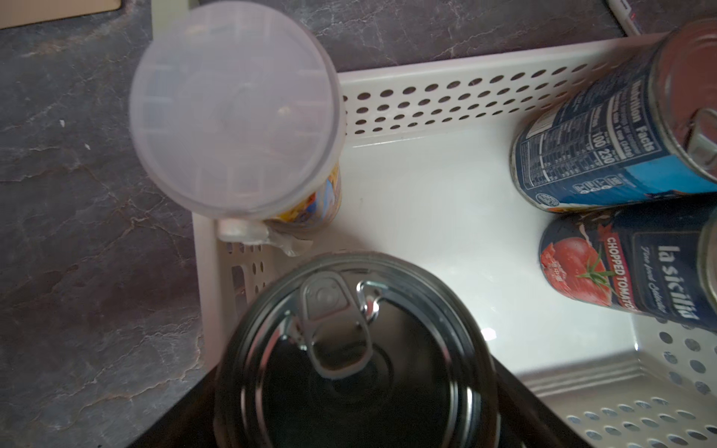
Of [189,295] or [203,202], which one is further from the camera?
[189,295]

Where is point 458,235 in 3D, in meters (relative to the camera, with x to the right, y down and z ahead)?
(0.091, 0.011, 0.224)

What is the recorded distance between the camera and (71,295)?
0.205 meters

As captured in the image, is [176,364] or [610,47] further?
[176,364]

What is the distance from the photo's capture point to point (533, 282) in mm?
225

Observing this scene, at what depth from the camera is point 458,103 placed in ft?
0.610

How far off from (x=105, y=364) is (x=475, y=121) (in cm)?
36.0

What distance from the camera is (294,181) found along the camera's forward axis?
7.8cm

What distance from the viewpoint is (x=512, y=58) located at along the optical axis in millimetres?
149

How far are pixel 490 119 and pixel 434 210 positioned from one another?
3.45 inches

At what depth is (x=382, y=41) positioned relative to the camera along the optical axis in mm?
236

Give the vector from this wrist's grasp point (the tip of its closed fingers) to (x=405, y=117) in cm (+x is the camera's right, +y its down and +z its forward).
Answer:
(3.8, -12.6, 9.8)

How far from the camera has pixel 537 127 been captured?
201 millimetres

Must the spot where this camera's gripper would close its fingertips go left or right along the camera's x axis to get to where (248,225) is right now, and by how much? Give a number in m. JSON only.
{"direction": "left", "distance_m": 0.033}

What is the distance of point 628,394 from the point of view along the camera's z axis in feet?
0.679

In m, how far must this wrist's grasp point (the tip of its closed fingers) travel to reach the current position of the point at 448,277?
0.150

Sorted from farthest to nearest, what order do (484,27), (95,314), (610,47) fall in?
1. (484,27)
2. (95,314)
3. (610,47)

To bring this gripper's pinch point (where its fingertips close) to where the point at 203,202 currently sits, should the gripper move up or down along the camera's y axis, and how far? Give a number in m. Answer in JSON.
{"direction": "up", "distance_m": 0.056}

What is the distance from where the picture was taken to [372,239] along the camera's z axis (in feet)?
0.721

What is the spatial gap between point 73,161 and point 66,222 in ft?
0.162

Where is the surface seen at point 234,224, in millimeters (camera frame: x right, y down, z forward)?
(-37, 1, 76)

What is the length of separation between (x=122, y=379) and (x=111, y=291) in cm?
6.7

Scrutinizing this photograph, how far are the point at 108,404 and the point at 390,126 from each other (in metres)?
0.307

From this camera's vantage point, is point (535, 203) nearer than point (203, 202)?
No

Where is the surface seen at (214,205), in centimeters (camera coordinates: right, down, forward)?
(-4.2, -0.4, 7.4)

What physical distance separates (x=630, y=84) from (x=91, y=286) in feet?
1.267

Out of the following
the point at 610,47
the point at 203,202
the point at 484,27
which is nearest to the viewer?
the point at 203,202
